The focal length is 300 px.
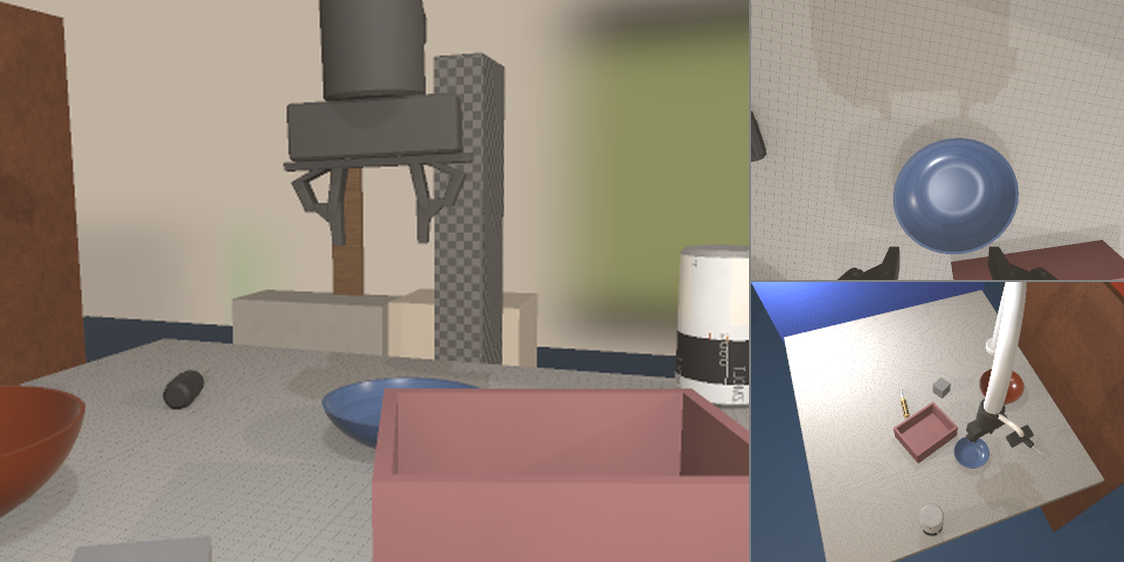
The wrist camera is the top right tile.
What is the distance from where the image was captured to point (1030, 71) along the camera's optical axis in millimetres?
285

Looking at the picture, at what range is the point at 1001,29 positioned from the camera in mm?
276

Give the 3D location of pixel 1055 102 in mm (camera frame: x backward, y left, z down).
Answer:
(-293, -114, -36)

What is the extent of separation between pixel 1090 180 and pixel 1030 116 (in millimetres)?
97

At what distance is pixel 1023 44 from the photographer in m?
0.28

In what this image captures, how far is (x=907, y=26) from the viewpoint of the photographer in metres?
0.27

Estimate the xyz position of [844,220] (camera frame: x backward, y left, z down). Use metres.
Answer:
(-0.306, 0.099, 0.085)

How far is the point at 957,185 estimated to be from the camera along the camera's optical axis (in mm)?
301

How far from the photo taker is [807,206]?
0.30 meters

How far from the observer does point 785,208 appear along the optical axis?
29.9cm

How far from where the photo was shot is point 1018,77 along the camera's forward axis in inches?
11.25

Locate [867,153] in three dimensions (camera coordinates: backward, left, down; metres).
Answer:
(-0.292, 0.070, 0.013)

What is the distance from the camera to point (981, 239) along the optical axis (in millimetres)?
294

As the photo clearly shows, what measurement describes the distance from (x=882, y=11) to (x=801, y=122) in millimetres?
126
